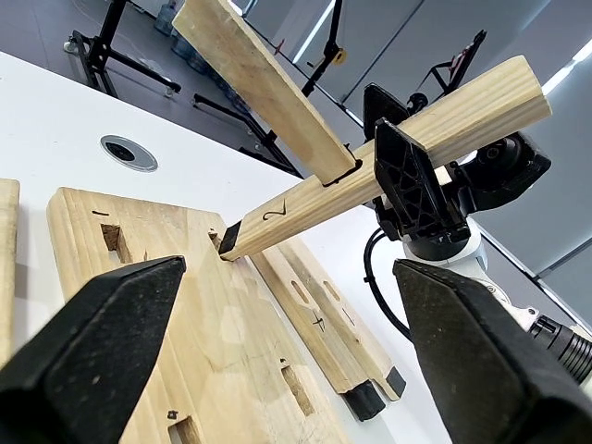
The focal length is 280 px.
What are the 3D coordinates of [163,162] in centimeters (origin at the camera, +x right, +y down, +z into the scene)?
(-16.5, -10.0, 35.0)

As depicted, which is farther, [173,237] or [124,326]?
[173,237]

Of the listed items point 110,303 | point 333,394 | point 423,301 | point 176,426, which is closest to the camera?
point 110,303

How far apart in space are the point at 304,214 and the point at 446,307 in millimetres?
151

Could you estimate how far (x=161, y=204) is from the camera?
24.9 centimetres

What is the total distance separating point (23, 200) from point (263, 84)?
0.187 metres

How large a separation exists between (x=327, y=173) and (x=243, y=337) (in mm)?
132

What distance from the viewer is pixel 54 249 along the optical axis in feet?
0.605

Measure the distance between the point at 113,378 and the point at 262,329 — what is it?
0.167 metres

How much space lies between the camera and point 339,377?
25.6cm

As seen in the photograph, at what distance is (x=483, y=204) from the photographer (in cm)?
19.5

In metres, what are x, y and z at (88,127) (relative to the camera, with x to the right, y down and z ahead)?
(-0.223, -0.124, 0.302)

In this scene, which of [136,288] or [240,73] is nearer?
[136,288]

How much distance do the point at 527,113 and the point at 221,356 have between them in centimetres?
21.7

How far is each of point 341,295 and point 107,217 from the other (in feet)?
0.881

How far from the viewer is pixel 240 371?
183 mm

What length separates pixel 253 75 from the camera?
0.160 m

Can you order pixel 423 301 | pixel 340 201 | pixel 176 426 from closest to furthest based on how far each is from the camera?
pixel 423 301 → pixel 176 426 → pixel 340 201

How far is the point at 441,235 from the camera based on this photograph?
0.199m

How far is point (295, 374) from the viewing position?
21.1cm

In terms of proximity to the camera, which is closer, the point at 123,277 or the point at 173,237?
the point at 123,277

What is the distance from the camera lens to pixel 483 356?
5.7cm

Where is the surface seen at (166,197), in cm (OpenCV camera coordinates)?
(-14.2, -4.9, 30.7)
